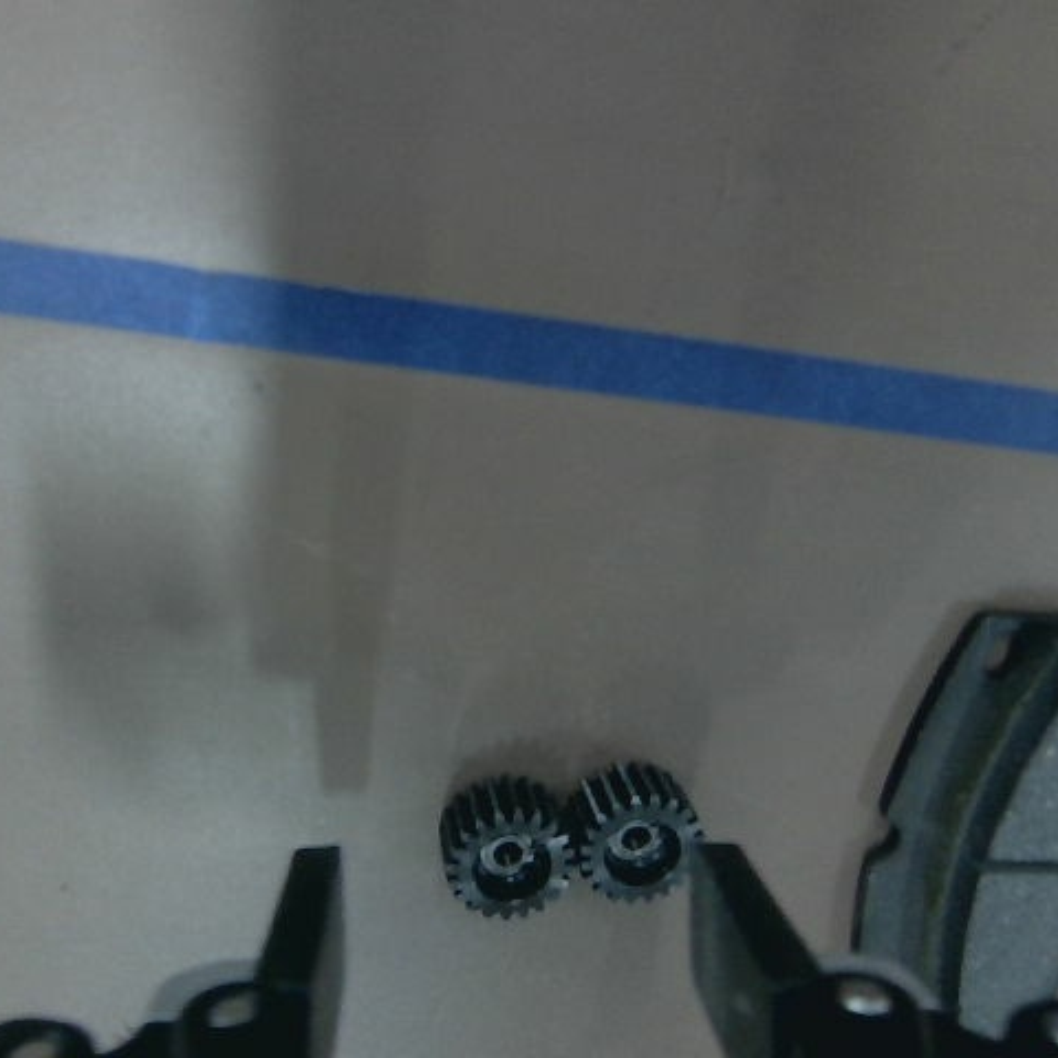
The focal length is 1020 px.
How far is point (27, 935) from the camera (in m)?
0.174
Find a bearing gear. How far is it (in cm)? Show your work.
Pixel: (501, 827)
Edges: (485, 781), (522, 912)
Size in the image = sqrt((522 - 485)**2 + (912 - 781)**2) = 136 px
Real size ~ 2.3 cm
Distance = focal length * real size / size in the image = 1020 * 2.3 / 136 = 17.2 cm
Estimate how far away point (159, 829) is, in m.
0.170
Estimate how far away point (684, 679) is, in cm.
17.2
